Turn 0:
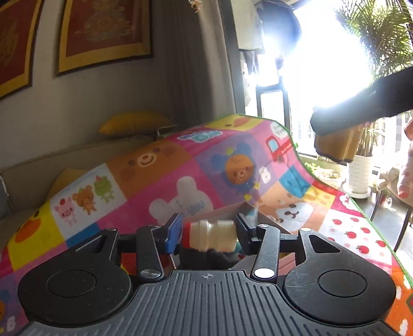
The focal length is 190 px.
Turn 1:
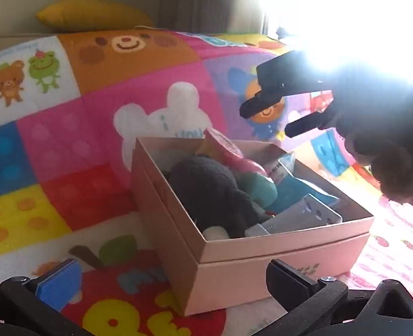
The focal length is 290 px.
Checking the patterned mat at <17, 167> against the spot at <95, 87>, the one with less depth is the patterned mat at <17, 167>.
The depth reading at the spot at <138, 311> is 184 mm.
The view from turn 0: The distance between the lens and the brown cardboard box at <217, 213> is 408 mm.
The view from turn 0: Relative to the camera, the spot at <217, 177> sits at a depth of 498 mm.
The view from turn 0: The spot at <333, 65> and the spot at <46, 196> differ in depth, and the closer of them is the spot at <46, 196>.
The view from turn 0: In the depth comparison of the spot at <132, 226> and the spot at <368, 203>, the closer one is the spot at <132, 226>.
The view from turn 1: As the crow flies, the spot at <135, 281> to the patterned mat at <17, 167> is 218 mm.
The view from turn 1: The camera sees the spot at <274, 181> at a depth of 323 mm.
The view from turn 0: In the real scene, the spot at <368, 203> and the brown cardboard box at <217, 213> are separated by 1692 mm, point to point.
